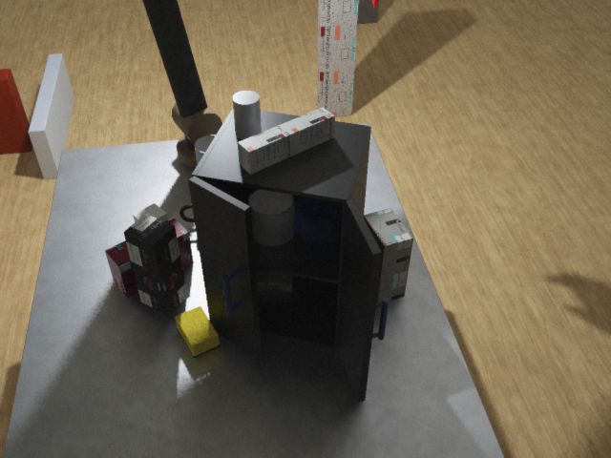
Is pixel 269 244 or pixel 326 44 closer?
pixel 269 244

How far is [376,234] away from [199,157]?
55.0 centimetres

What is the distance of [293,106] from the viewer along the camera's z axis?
3056mm

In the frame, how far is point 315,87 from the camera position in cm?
318.2

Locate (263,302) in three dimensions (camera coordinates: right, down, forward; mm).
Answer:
(-87, 155, 1371)

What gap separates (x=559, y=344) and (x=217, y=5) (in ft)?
9.210

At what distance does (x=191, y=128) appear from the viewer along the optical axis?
1.636m

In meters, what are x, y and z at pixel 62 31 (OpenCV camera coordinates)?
(-1.340, -1.087, 3.607)

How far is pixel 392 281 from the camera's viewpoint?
1.342m

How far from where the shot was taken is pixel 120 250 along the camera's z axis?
1359mm

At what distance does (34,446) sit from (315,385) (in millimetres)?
506

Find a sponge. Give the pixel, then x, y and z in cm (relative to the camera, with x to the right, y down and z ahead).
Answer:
(198,331), at (-20.9, 20.0, 127.5)

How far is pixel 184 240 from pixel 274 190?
0.420 metres

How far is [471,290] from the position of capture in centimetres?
221.3

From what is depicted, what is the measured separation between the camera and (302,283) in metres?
1.411

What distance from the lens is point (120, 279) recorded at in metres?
1.359

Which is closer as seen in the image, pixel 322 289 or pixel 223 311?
pixel 223 311

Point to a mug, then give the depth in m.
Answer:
[272, 224], 1.188 m

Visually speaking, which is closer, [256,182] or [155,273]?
[256,182]
